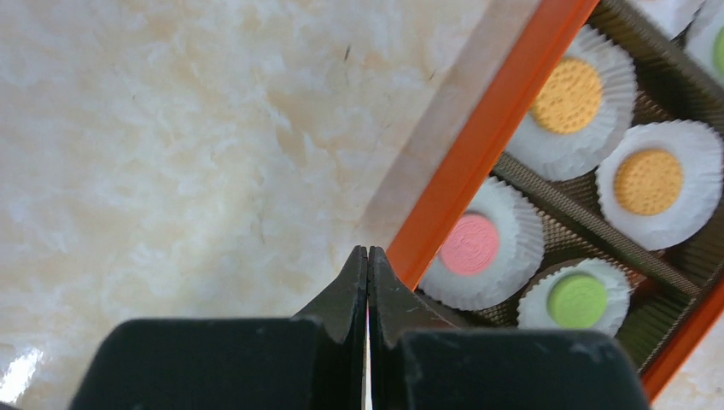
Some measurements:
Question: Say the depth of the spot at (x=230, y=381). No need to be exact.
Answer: 0.03 metres

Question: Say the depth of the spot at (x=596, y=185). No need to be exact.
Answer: 0.26 metres

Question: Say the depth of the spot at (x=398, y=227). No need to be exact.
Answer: 0.26 metres

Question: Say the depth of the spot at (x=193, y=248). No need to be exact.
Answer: 0.24 metres

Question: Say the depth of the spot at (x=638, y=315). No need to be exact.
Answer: 0.28 metres

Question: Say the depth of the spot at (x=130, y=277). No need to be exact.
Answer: 0.24 metres

